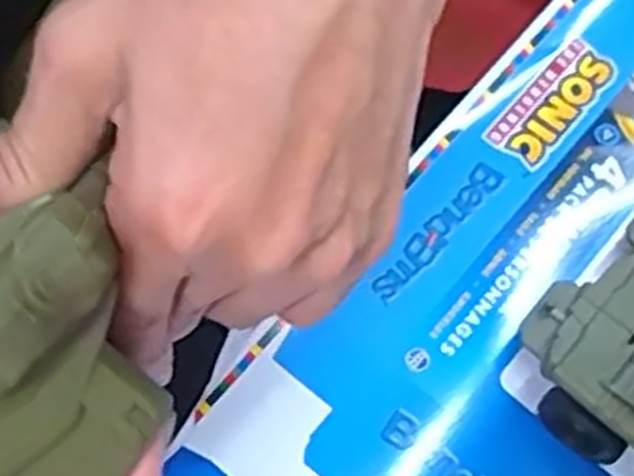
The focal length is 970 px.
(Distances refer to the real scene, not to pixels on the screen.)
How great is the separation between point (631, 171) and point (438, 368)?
0.164 m

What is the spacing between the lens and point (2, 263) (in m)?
0.187

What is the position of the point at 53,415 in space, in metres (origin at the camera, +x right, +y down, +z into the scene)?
(-0.054, 0.037, 0.196)

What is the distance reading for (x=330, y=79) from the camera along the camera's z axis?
201mm

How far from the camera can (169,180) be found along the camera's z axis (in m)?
0.190

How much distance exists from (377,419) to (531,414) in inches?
3.07

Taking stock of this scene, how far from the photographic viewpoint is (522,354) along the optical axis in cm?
49.2

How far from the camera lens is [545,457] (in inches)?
18.92

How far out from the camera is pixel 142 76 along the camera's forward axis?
19.4cm

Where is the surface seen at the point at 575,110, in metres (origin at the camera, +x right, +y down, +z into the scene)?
(0.148, -0.072, 0.564)

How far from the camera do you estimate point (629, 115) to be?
56.1 centimetres

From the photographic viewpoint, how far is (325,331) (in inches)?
20.16

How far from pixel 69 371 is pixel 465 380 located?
329 millimetres

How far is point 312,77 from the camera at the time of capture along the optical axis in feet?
0.650

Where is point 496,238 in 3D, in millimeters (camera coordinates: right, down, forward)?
(98, 1, 531)
